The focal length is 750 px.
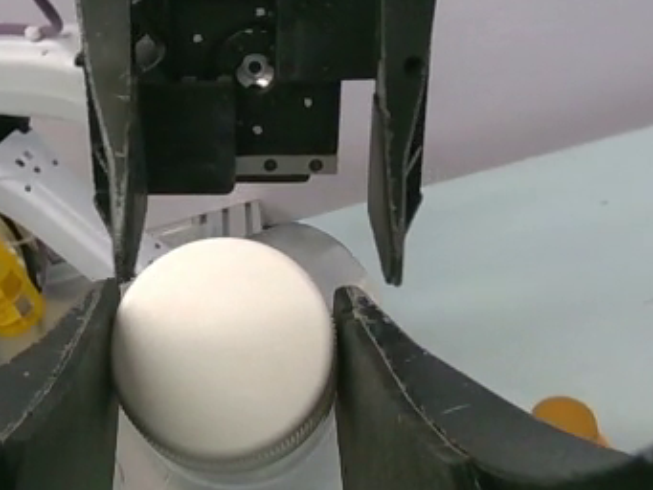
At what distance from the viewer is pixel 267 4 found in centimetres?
31.0

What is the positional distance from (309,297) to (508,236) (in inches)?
27.52

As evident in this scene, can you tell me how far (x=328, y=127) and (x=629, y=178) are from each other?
588 millimetres

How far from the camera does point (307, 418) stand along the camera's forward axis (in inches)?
4.88

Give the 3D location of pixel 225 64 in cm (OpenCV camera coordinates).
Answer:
(-4.4, -7.8, 31.7)

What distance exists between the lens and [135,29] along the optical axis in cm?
28.9

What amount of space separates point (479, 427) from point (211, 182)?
25.9 centimetres

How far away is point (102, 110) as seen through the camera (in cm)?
27.2

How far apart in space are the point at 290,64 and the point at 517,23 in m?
0.606

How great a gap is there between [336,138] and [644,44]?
0.672 metres

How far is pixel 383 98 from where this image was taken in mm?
285

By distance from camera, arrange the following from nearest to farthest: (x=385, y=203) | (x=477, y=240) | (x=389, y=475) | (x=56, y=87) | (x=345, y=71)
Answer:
(x=389, y=475) → (x=385, y=203) → (x=345, y=71) → (x=56, y=87) → (x=477, y=240)

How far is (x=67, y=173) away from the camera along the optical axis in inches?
23.49

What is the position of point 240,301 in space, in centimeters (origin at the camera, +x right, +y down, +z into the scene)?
(-1.5, 1.0, 13.0)

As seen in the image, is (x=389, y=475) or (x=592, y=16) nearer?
(x=389, y=475)

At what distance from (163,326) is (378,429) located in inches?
2.11

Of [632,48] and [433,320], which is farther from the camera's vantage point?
[632,48]

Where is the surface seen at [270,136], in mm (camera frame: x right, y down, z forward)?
(-25, -48, 332)

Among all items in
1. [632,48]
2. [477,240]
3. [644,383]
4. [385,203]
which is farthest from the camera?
[632,48]

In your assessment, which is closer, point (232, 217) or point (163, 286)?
point (163, 286)

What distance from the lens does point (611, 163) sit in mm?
850

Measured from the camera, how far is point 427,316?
0.746m

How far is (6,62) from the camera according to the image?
18.69 inches
